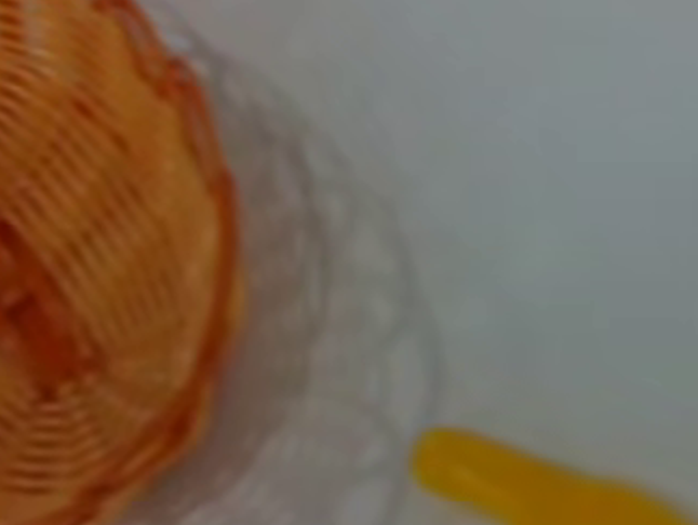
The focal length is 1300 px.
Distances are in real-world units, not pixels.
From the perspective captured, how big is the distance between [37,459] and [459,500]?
91 millimetres

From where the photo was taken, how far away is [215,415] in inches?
10.75

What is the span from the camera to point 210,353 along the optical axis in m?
0.245

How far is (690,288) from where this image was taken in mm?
255

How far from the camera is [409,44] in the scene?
306 mm

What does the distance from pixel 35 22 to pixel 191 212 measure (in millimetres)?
66

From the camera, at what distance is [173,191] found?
29.1 cm

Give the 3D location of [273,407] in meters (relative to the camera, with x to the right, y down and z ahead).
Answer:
(-0.016, 0.030, 0.270)

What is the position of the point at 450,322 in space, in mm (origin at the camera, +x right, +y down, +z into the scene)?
(21, 12, 267)

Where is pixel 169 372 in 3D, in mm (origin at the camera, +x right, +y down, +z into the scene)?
(-38, 23, 272)

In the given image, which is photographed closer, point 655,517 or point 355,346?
point 655,517

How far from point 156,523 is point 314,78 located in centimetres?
11.1

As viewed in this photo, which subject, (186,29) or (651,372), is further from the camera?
(186,29)

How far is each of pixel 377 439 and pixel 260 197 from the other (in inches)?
2.67

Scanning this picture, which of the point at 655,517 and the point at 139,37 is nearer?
the point at 655,517

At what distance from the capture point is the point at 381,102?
0.300m

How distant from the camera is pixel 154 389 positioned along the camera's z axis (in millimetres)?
272

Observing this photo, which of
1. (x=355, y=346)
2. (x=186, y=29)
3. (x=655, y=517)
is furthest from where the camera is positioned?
(x=186, y=29)

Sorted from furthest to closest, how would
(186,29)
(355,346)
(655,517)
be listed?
1. (186,29)
2. (355,346)
3. (655,517)

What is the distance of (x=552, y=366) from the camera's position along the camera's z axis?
0.839ft

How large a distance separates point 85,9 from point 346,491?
5.06 inches

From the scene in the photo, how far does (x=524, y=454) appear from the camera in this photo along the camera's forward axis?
0.803ft
